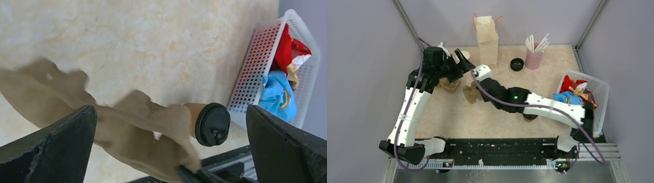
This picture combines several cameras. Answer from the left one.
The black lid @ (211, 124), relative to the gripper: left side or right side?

Right.

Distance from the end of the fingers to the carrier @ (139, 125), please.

About 6.3 cm.

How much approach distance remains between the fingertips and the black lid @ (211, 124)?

About 17.8 cm.

